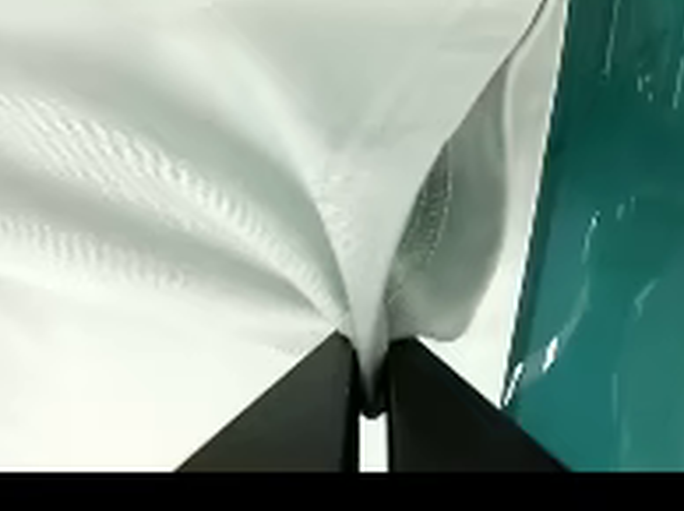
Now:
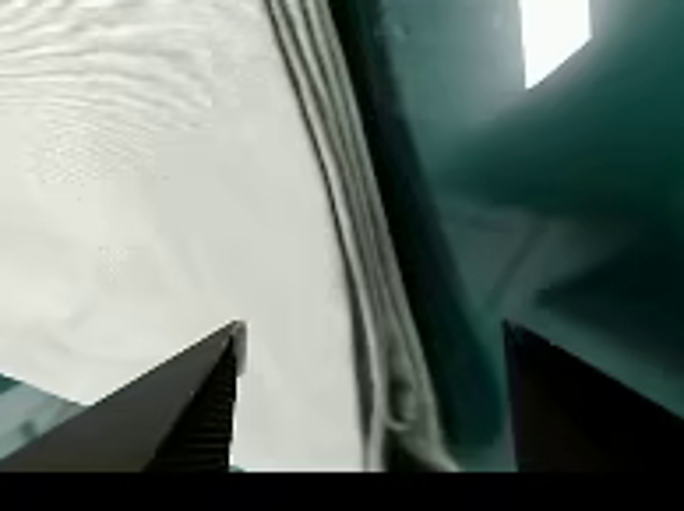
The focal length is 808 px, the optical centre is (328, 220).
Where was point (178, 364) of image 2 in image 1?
on the gripper
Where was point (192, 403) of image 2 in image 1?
on the gripper
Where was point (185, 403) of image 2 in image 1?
on the gripper
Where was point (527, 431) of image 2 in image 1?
on the gripper
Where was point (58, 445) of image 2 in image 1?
on the gripper
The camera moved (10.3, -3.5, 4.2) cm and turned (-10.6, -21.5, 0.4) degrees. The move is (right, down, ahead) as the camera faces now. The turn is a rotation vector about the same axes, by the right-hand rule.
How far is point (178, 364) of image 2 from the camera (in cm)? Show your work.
In image 1: it moves with the camera, so can't triangulate
Estimated depth ≈ 14.3 cm
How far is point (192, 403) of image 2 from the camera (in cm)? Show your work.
In image 1: it moves with the camera, so can't triangulate
Estimated depth ≈ 13.2 cm
